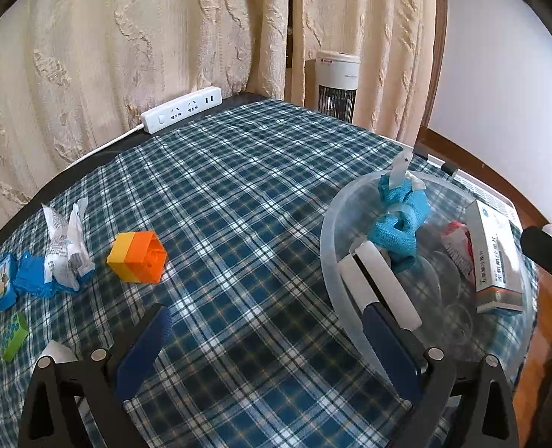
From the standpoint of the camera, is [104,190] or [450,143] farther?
[450,143]

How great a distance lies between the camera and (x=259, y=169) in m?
0.27

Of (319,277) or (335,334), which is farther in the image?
(319,277)

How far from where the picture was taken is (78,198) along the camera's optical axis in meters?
0.26

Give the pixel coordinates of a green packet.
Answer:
(12, 336)

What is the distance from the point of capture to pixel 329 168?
0.897 ft

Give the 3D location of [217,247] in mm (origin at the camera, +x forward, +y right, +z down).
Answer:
(195, -50, 20)

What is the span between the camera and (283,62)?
45.2cm

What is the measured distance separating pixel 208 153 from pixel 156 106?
0.769ft

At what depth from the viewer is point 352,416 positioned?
10.2 centimetres

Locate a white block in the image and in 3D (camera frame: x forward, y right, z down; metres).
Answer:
(381, 285), at (0.117, 0.059, 0.033)

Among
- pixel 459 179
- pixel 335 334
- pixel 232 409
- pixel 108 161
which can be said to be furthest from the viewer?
pixel 459 179

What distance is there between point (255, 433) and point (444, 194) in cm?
29.0

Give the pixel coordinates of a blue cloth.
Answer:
(398, 228)

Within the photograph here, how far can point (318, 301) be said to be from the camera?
0.529ft

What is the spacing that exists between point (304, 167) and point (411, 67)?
948 mm

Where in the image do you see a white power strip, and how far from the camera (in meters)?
(182, 110), 0.411 meters

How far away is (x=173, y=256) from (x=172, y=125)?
0.34 m

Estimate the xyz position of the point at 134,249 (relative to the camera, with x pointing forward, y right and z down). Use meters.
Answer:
(0.156, -0.110, 0.018)

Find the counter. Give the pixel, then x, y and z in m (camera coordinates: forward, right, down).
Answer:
(236, 184), at (0.255, -0.044, -0.045)

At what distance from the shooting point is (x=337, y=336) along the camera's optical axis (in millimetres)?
142

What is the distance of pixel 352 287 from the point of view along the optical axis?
124 millimetres

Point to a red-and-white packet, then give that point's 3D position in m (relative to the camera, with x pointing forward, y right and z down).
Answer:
(455, 245), at (0.169, 0.168, 0.017)
